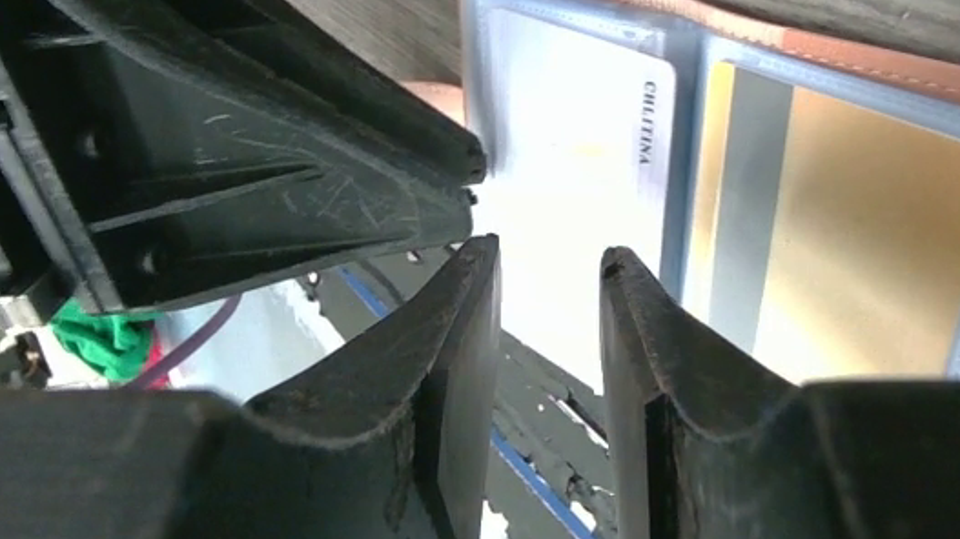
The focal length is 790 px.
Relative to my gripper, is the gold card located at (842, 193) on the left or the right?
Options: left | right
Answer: right
